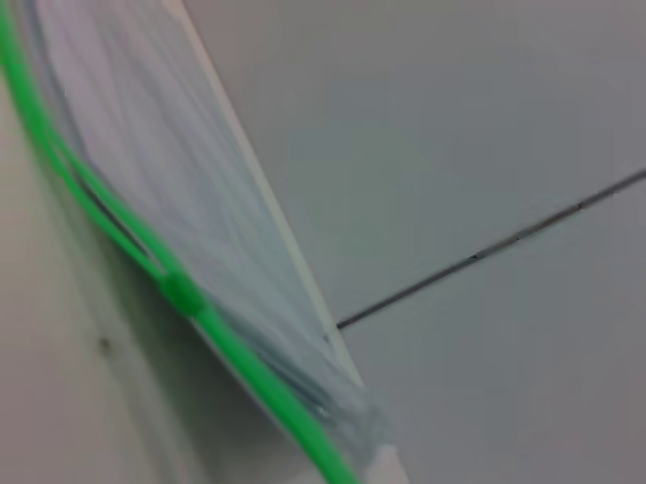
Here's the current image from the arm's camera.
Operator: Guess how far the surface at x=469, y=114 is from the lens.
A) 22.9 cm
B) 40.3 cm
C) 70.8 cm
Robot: B)
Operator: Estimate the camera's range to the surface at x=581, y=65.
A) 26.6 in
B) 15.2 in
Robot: B)
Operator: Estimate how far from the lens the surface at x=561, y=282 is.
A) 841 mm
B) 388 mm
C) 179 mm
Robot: B)
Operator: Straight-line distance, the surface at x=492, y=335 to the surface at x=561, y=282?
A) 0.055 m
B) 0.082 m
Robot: A)
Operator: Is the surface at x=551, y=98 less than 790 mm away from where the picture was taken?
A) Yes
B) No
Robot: A)
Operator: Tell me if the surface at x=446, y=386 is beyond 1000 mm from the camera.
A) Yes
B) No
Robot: B)
